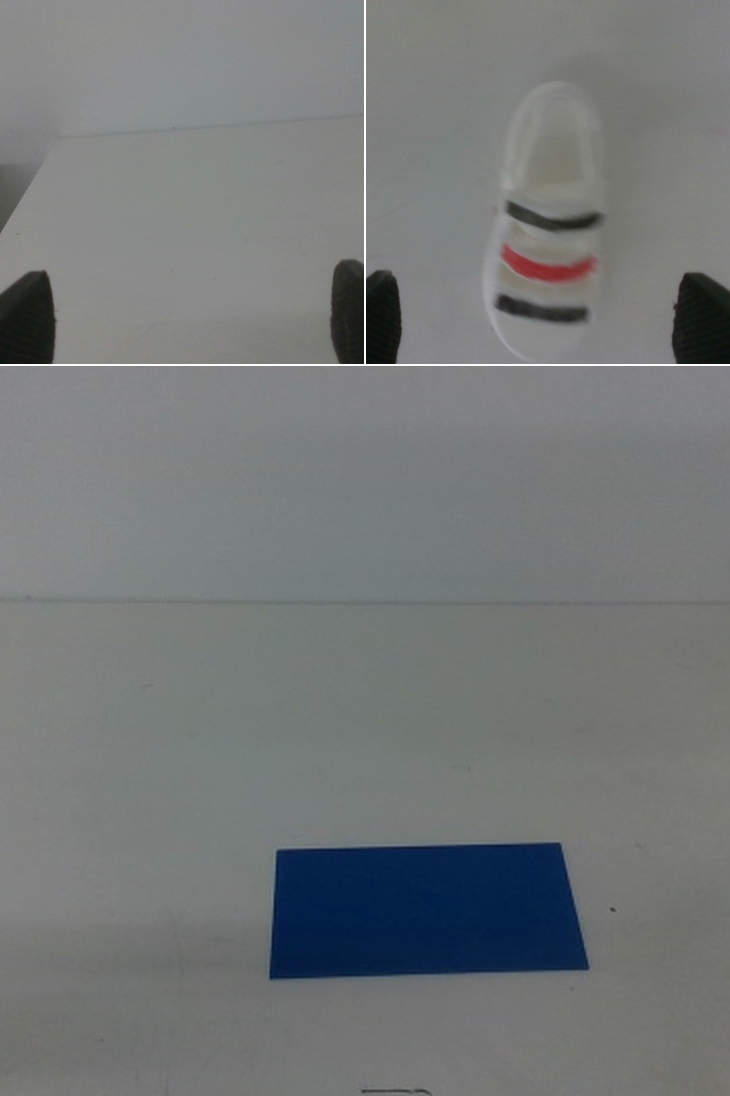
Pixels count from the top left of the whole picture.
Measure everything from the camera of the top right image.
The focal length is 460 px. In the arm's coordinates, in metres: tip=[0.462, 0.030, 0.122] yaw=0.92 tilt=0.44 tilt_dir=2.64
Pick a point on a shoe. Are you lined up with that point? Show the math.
Shoe: pixel (545, 219)
Where the gripper would land: (541, 267)
Gap right in the image ≈ 0.001 m
Gap up in the image ≈ 0.021 m
Image right, in the arm's axes = (cos(yaw), sin(yaw)) = (cos(0.92), sin(0.92)) = (0.606, 0.796)
Image up, in the arm's axes = (-sin(yaw), cos(yaw)) = (-0.796, 0.606)
Move = gap right * image right + gap up * image up = 0.001 * (0.606, 0.796) + 0.021 * (-0.796, 0.606) = (-0.016, 0.014) m
Target = tip + move = (0.462, 0.030) + (-0.016, 0.014) = (0.446, 0.044) m
Length of the move = sqrt((-0.016)^2 + 0.014^2) = 0.021 m
Lined up (within 0.02 m)? 0.021 >= 0.02, so no
